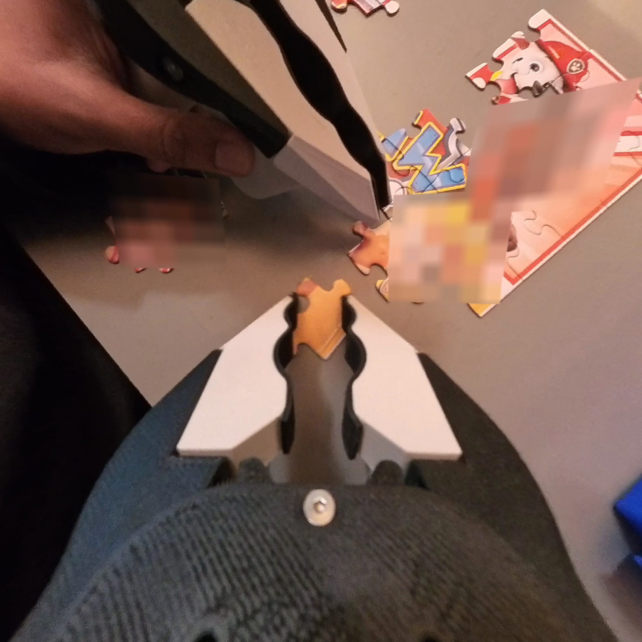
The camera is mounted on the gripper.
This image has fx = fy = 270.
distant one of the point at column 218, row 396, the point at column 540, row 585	the point at column 218, row 396
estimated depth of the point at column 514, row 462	6.1 cm
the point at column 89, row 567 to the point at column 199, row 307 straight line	13.1 cm
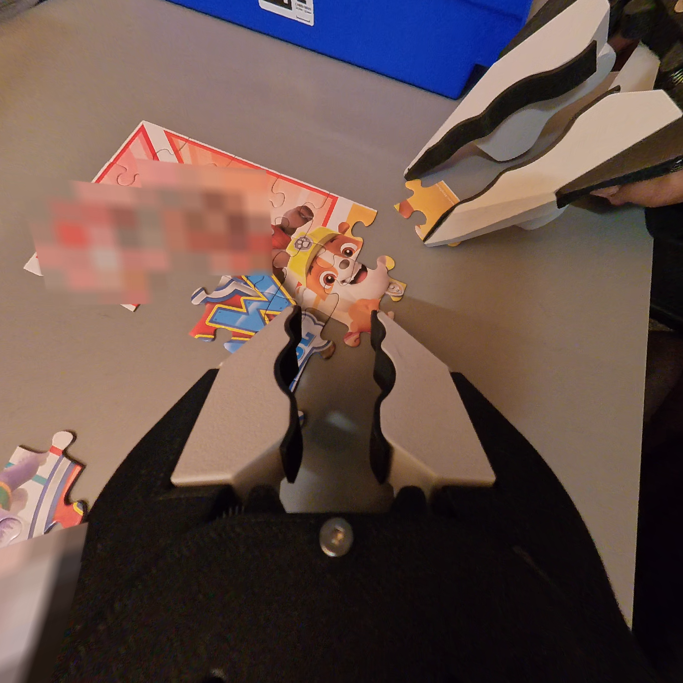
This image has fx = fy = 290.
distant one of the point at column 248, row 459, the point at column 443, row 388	the point at column 443, row 388
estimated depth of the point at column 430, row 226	18.2 cm
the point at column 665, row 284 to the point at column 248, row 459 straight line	35.8 cm
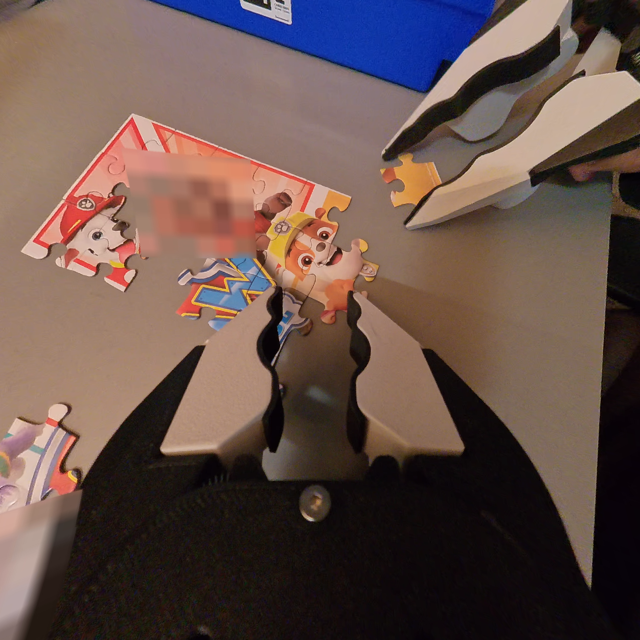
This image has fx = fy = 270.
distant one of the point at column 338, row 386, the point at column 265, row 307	the point at column 338, row 386
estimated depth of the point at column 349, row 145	19.4 cm
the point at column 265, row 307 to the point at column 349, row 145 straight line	15.1 cm
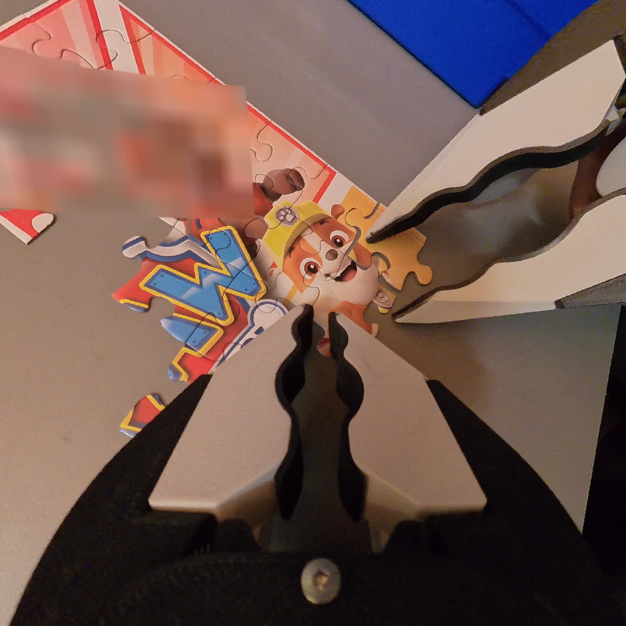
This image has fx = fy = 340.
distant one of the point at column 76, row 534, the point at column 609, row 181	the point at column 609, row 181
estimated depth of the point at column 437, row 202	15.0 cm
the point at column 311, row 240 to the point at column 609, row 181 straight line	12.4 cm
